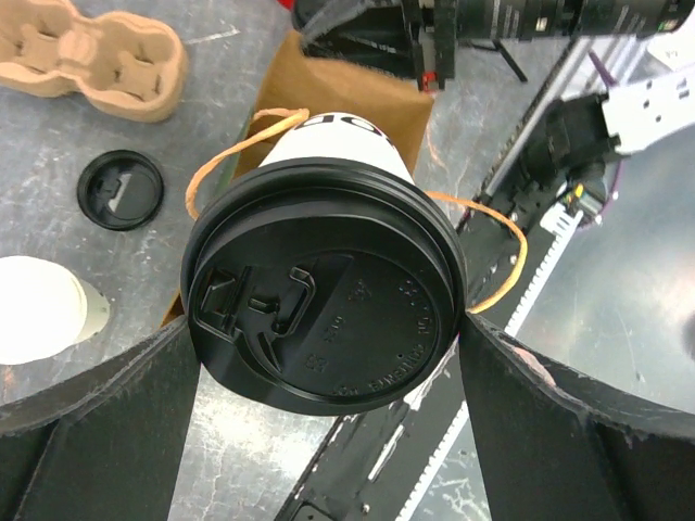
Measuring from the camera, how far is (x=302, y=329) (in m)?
0.132

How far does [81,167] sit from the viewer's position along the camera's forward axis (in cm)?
53.8

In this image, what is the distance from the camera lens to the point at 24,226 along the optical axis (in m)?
0.520

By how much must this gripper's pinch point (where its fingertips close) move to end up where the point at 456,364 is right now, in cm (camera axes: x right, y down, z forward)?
(13.9, 10.8, 43.0)

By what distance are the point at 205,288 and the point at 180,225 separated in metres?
0.457

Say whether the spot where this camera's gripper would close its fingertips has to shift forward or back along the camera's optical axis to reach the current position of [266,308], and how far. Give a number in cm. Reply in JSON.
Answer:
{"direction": "back", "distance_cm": 2.1}

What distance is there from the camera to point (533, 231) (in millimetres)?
621

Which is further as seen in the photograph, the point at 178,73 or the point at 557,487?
the point at 178,73

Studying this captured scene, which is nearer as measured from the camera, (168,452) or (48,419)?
(48,419)

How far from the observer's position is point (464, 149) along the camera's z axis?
622 millimetres

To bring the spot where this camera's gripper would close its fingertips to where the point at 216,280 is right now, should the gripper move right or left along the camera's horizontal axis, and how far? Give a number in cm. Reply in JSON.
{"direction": "left", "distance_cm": 2.9}

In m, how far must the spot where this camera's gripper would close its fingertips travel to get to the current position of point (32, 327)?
0.344

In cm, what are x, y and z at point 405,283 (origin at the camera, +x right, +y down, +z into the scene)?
(1.5, 0.6, 12.7)

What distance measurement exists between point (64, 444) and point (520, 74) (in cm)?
68.8

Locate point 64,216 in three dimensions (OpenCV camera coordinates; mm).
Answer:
(-326, -51, 529)

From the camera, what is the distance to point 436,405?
568 millimetres

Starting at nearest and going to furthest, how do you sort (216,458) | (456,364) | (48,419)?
(48,419)
(216,458)
(456,364)

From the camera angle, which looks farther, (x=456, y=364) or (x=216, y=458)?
(x=456, y=364)

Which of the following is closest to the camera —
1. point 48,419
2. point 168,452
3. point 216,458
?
point 48,419

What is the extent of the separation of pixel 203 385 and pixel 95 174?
0.269 m

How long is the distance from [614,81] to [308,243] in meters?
0.719

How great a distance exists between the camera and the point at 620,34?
0.234 metres

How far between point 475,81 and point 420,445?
476 millimetres

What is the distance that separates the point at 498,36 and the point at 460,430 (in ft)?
1.515

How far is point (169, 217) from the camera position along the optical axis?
548 millimetres

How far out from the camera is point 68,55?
48.0 centimetres

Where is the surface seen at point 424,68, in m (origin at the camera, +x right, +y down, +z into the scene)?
(0.044, -0.110, 0.269)
